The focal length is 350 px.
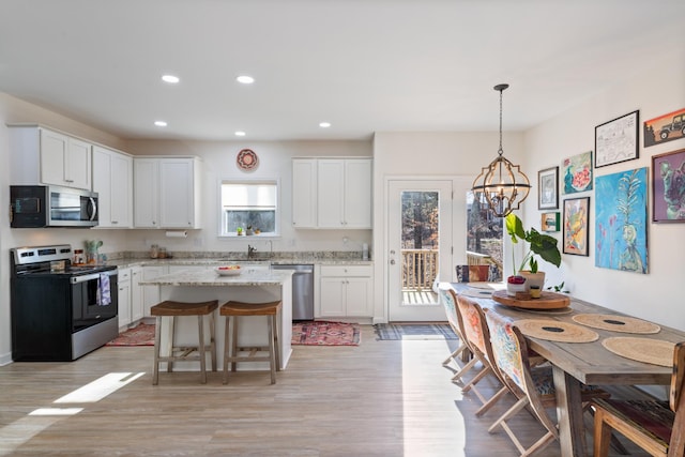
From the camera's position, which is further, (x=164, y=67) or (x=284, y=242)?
(x=284, y=242)

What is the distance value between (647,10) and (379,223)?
137 inches

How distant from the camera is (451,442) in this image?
2350 mm

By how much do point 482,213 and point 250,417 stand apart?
408 cm

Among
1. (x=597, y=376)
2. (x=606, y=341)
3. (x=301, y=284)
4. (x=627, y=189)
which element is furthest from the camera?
(x=301, y=284)

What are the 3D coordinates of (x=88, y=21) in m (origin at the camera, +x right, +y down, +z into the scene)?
(-1.71, -1.39, 2.35)

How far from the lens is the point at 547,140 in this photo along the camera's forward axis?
4.54m

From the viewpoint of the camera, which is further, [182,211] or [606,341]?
[182,211]

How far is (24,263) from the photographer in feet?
12.1

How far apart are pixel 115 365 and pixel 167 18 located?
3.29 metres

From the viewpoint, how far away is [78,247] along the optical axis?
4.57 meters

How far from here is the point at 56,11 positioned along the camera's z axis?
2236mm

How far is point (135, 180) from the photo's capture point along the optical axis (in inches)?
210

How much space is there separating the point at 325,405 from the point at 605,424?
1.85 metres

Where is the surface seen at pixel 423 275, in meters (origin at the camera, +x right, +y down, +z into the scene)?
(1.19, 0.69, 5.15)

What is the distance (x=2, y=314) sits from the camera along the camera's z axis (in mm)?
3564

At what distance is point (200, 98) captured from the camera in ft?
12.4

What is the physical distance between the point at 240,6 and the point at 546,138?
407 centimetres

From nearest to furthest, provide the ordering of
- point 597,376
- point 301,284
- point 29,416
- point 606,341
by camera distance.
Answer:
point 597,376, point 606,341, point 29,416, point 301,284

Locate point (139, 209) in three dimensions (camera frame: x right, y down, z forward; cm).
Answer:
(-309, -29, 534)

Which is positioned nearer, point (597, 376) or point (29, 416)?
point (597, 376)

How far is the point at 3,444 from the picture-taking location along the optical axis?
231cm

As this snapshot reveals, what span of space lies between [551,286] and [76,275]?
5541 millimetres
